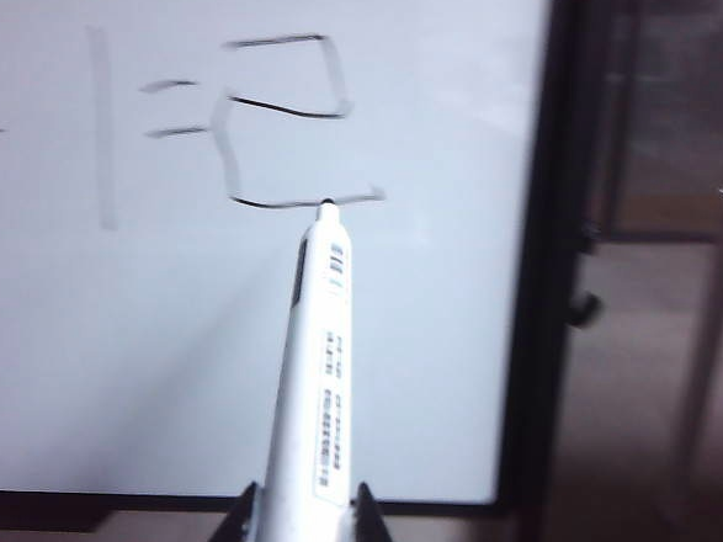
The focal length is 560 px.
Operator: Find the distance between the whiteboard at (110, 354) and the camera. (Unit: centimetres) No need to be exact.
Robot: ~42 centimetres
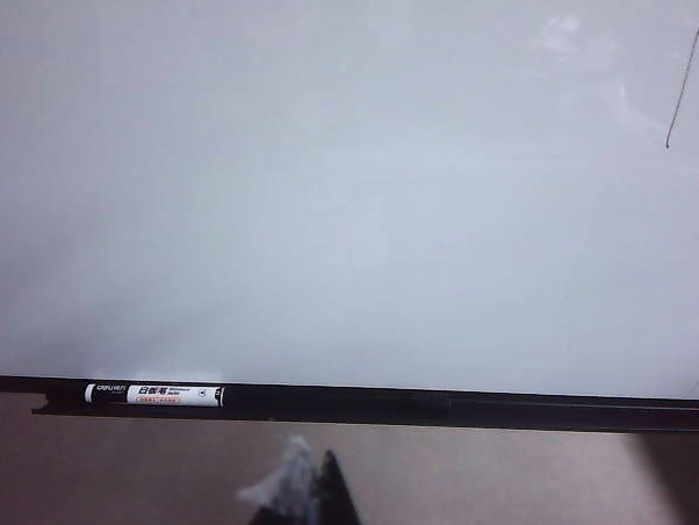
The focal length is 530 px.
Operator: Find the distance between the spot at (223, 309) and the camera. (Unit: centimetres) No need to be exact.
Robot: ~43 centimetres
